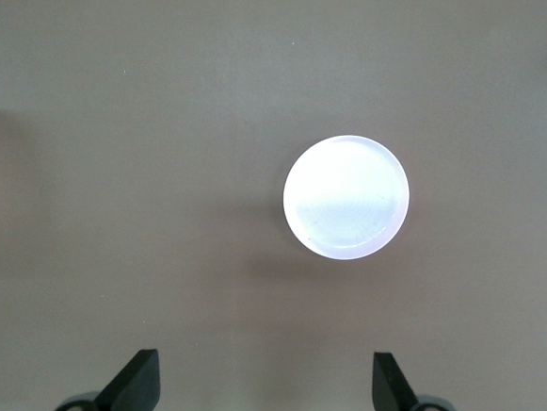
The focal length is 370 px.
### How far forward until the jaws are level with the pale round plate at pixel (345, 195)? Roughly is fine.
Approx. 0.40 meters.

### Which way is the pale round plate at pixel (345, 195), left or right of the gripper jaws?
Right.

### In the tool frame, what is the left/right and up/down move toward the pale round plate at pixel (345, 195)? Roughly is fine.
0.09 meters right, 0.06 meters up.

